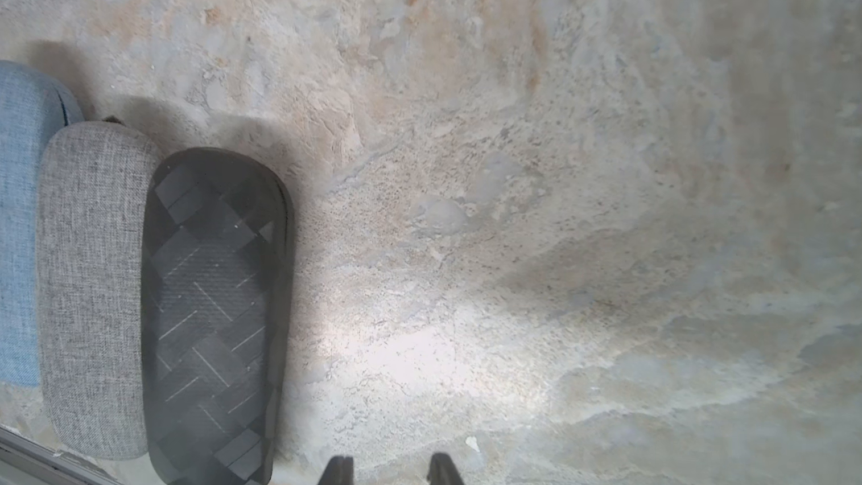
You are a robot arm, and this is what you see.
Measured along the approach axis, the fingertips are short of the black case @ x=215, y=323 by 6.4 centimeters.
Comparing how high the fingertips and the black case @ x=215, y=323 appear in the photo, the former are lower.
